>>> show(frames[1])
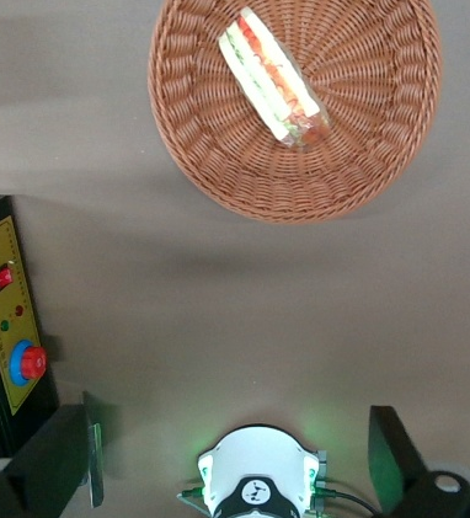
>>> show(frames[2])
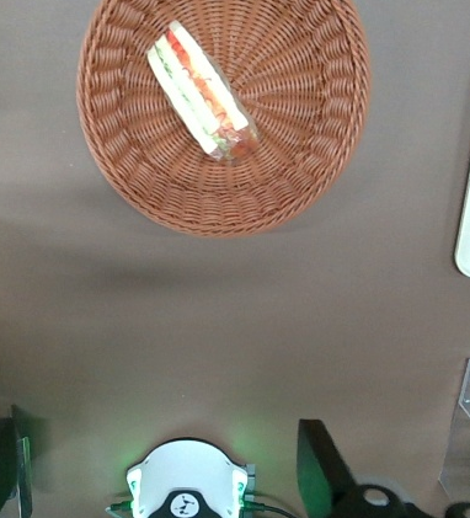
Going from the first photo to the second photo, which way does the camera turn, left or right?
Right
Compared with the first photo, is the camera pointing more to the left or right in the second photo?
Right
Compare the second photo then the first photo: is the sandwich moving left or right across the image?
Right
